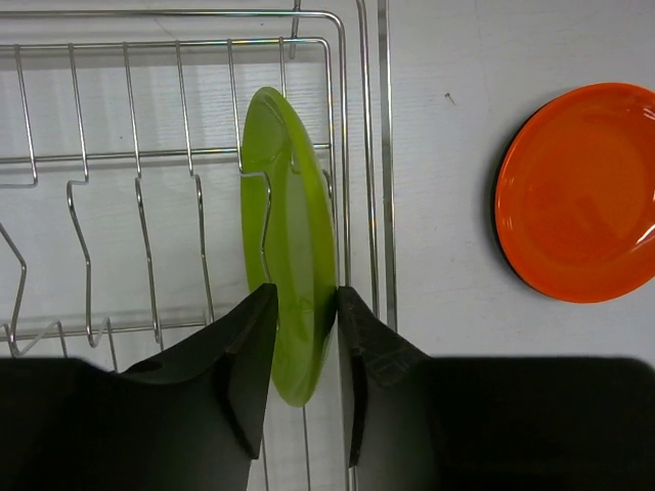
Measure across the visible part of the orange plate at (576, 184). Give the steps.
Real span ≈ 14.7 cm
Opposite edges: (575, 90), (575, 301)
Apparent span = 301 - 90 = 211 px
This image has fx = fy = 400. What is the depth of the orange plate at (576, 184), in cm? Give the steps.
Depth = focal length · real span / apparent span = 400 · 14.7 / 211 = 27.9 cm
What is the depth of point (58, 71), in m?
0.248
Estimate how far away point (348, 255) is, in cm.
28.4
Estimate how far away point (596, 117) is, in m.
0.276
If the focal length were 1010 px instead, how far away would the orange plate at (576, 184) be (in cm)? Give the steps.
Depth = focal length · real span / apparent span = 1010 · 14.7 / 211 = 70.4 cm
